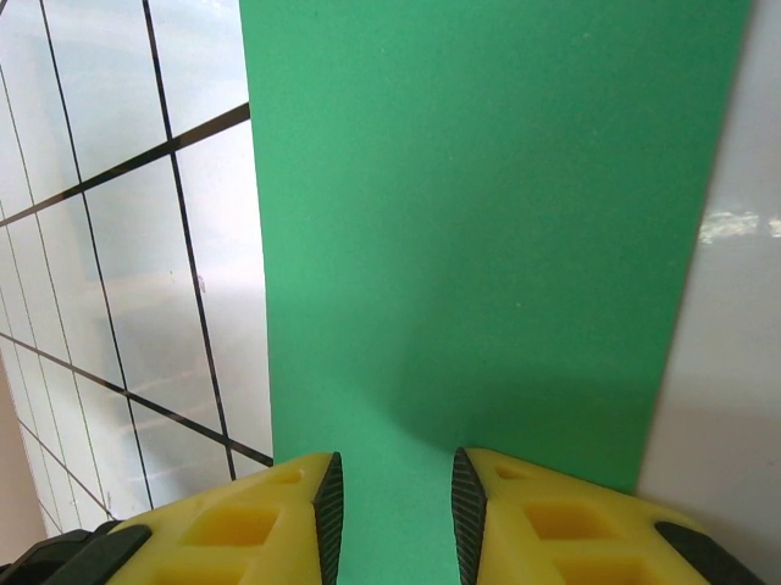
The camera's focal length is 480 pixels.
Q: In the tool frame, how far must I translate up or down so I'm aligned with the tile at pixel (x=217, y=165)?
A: Up by 46 mm
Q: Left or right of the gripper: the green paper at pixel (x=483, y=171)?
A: Right
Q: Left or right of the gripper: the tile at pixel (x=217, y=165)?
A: Left
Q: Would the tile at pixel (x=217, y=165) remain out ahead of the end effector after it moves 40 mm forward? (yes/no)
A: Yes
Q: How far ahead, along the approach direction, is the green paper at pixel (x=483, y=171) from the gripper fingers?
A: 12 mm
